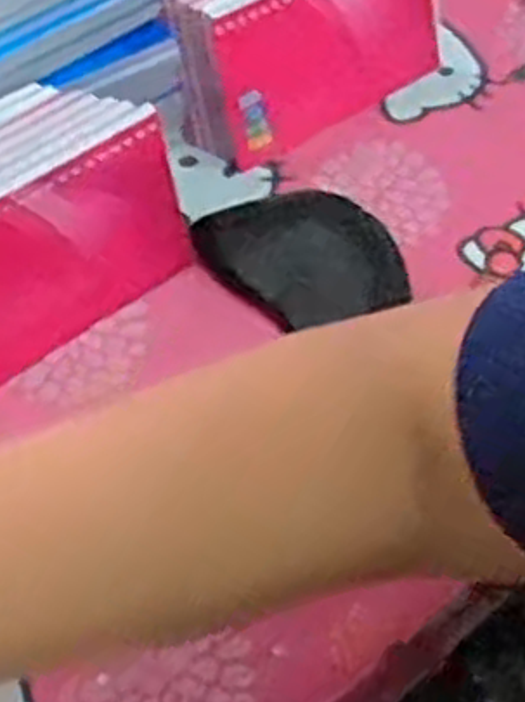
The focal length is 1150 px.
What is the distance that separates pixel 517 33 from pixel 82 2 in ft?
0.858

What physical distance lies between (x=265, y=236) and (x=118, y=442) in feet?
0.721

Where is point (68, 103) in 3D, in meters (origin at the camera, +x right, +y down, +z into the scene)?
(-0.080, -0.102, 0.462)

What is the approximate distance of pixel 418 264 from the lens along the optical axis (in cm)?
52.5

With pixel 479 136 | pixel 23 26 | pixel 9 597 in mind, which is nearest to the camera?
pixel 9 597

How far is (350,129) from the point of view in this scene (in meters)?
0.560

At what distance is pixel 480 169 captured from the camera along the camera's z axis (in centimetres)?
55.4

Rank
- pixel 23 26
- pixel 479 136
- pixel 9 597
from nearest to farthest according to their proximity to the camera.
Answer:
pixel 9 597, pixel 23 26, pixel 479 136

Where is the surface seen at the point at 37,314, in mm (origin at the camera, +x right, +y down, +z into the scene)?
(-94, -15, 471)

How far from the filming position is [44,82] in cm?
46.7

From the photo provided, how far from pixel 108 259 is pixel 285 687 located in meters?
0.184

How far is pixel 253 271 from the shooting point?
500 millimetres

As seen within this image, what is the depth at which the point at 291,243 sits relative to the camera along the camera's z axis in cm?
50.2

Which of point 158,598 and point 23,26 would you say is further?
point 23,26

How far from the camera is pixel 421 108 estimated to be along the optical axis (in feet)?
1.889

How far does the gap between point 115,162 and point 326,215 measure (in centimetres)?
10.2

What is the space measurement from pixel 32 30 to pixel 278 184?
14.9 centimetres

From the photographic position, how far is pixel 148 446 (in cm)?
30.0

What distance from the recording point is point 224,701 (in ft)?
1.371

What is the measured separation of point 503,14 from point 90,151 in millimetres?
280

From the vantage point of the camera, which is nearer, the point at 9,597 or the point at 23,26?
the point at 9,597

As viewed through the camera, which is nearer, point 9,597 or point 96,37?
point 9,597

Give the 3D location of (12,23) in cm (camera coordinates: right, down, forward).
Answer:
(-9.8, -12.9, 43.7)
